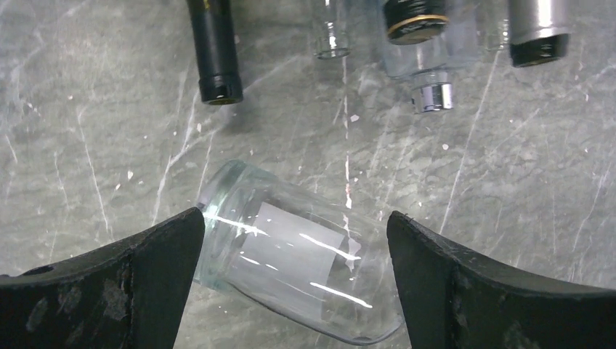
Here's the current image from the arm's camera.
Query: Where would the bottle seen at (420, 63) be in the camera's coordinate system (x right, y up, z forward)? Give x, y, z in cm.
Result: 9.4, 9.3, 25.9
